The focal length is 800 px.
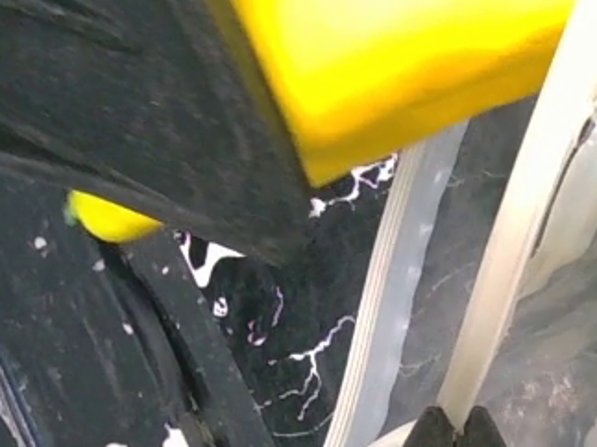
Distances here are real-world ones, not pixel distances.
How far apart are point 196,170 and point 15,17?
27 millimetres

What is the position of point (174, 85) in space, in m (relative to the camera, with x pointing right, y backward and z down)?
(-0.014, -0.105, -0.016)

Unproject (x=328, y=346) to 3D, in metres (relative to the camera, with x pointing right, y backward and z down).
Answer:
(0.011, -0.279, 0.043)

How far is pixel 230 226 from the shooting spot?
0.12 meters

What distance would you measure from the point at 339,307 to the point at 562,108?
184mm

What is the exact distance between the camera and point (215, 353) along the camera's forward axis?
11.99 inches

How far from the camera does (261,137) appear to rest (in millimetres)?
108

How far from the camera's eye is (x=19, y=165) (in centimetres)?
11.5

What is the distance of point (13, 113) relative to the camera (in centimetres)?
11.3

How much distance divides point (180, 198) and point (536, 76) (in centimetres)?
5.2

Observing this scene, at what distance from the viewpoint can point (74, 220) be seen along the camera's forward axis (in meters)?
0.34

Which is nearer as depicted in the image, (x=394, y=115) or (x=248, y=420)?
(x=394, y=115)

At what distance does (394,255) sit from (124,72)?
175 mm

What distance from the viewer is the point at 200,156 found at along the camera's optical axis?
11.1cm

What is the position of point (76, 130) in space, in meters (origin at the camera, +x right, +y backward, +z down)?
(-0.027, -0.112, -0.011)

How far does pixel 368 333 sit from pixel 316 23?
0.18 metres

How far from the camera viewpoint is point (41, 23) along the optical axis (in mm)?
104

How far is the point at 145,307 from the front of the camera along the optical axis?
1.053 ft
